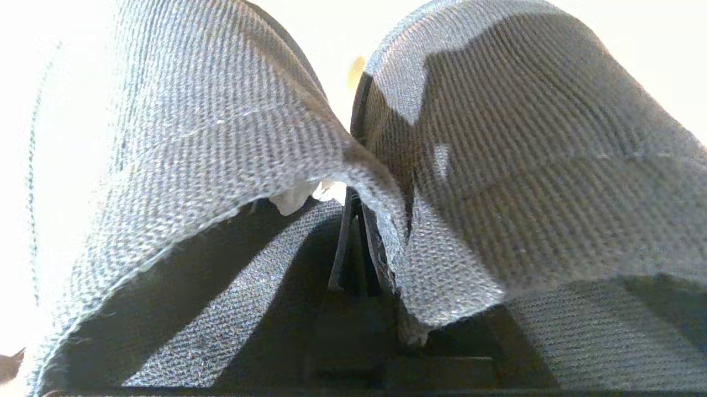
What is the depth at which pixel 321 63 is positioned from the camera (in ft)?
1.299
